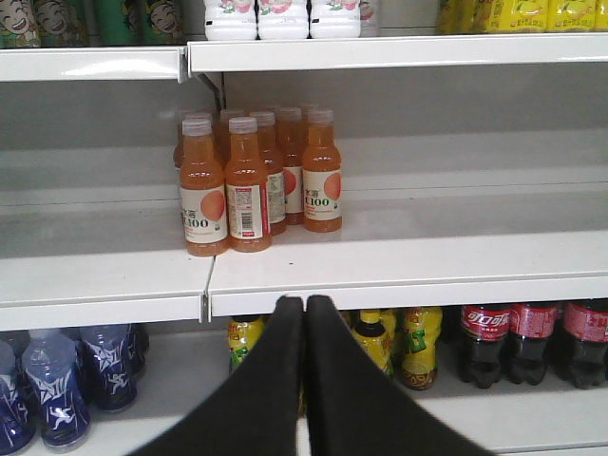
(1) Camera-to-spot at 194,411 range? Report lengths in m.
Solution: 0.069 m
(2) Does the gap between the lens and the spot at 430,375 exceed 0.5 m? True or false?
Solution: true
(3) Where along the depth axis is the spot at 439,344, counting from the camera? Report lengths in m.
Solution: 0.942 m
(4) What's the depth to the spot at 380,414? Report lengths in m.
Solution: 0.068 m
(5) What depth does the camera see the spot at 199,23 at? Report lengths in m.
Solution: 0.803 m
